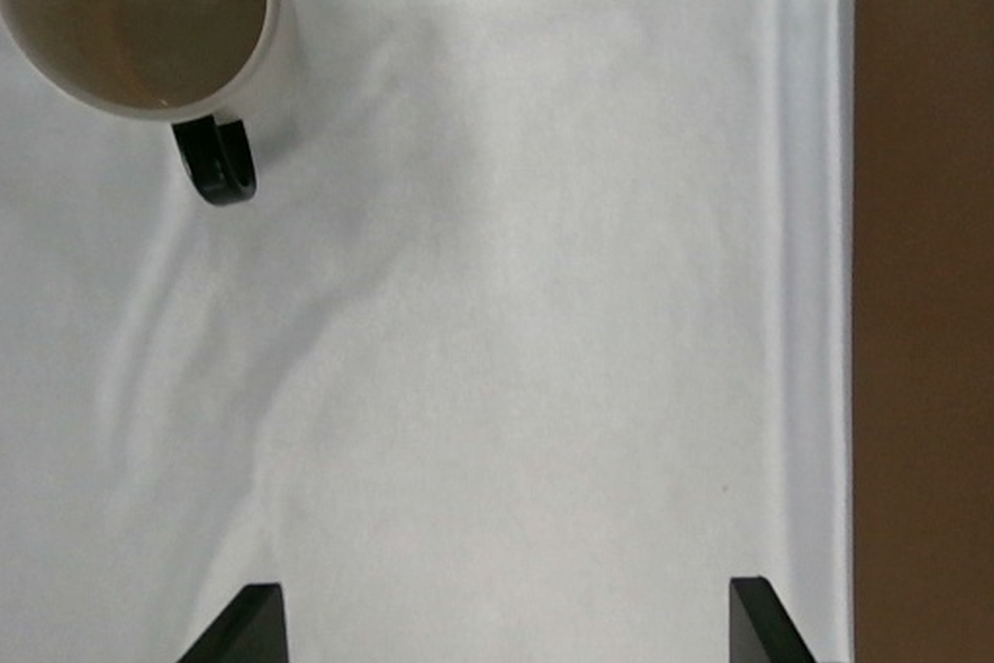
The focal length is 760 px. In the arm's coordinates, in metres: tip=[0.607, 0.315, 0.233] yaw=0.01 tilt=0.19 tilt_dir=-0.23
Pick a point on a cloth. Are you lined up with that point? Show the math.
Cloth: at (497, 385)
Going straight down, the gripper lands at: (449, 361)
Error right in the image ≈ 0.025 m
Error up in the image ≈ -0.014 m
Image right, in the arm's axes = (cos(yaw), sin(yaw)) = (cos(0.01), sin(0.01)) = (1.000, 0.010)
Image up, in the arm's axes = (-sin(yaw), cos(yaw)) = (-0.010, 1.000)
Move = error right × image right + error up × image up = 0.025 × (1.000, 0.010) + (-0.014) × (-0.010, 1.000) = (0.025, -0.014) m
New position = tip + move = (0.607, 0.315) + (0.025, -0.014) = (0.632, 0.301) m
Distance to move = √(0.025² + (-0.014)²) = 0.029 m
Lined up (within 0.02 m)? 0.029 ≥ 0.02, so no
